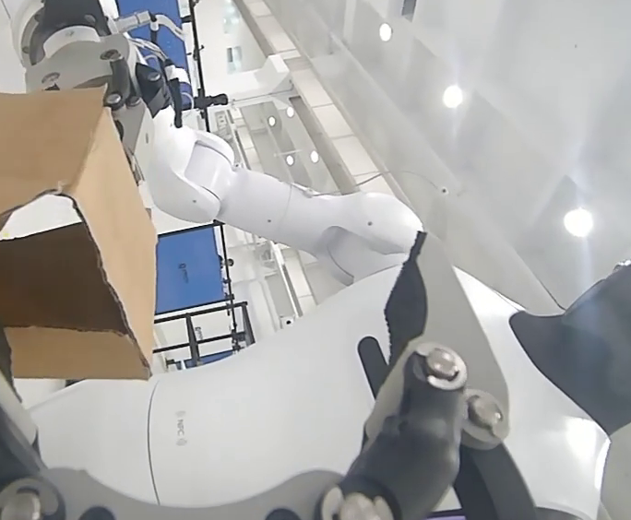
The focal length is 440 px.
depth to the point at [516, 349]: 49.6 cm
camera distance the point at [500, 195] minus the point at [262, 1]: -206.1 cm
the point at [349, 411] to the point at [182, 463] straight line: 18.5 cm
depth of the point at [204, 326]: 403.0 cm
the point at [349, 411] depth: 46.7 cm
